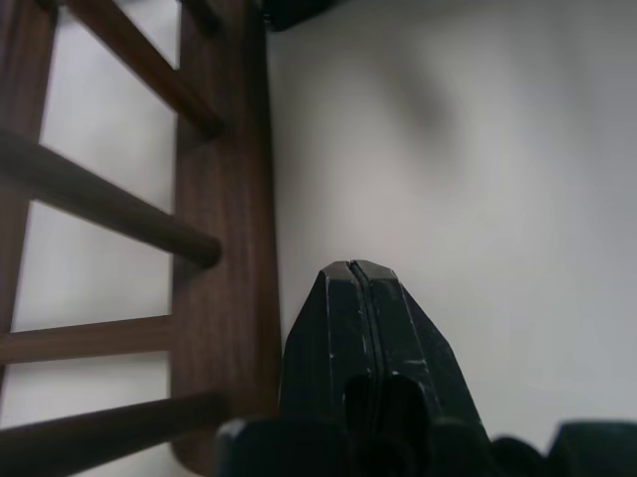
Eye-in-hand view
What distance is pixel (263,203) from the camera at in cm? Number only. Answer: 11.7
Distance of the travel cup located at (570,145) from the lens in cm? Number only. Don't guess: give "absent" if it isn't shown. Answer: absent
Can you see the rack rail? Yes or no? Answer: Yes.
